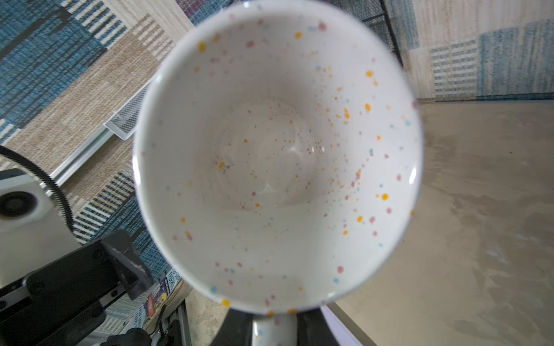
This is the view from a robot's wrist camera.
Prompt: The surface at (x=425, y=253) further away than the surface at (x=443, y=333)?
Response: yes

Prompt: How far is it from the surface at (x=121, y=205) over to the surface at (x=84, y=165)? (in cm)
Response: roughly 13.6 cm

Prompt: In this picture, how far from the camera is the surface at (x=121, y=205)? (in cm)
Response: roughly 57.7 cm

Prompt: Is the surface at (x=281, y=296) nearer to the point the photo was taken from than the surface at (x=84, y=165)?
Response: yes

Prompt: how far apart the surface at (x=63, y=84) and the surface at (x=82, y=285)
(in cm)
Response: roughly 50.9 cm

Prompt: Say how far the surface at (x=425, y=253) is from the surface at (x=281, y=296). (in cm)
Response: roughly 31.2 cm

